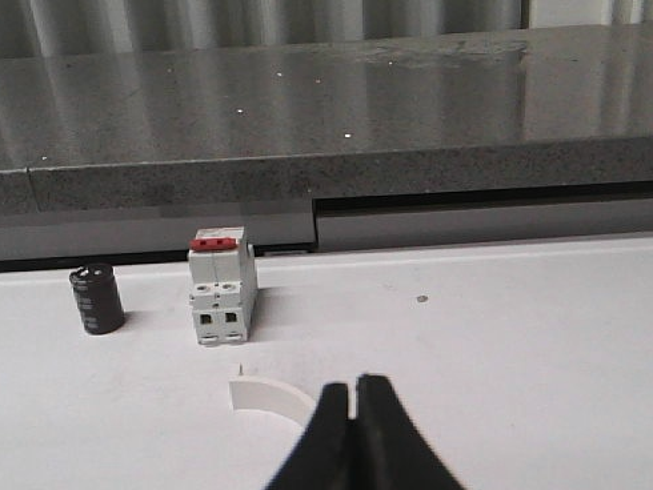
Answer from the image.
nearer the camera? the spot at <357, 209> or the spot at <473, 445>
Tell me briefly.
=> The spot at <473, 445> is nearer the lens.
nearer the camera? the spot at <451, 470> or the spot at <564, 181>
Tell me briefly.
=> The spot at <451, 470> is nearer the lens.
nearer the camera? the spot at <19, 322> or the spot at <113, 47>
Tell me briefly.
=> The spot at <19, 322> is nearer the lens.
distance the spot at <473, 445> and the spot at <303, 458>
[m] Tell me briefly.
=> Close to 0.302 m.
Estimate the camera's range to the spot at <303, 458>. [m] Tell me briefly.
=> About 0.086 m.
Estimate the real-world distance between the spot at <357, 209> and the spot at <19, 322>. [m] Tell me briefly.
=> My estimate is 0.291 m.
